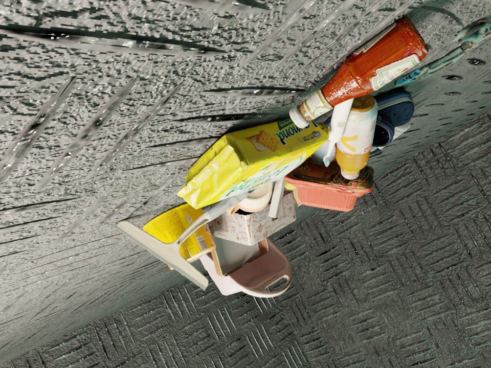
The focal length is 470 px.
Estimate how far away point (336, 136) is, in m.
0.794
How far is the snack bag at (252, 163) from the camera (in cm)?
78.0
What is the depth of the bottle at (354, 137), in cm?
87.3
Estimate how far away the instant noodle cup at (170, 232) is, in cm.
102.3
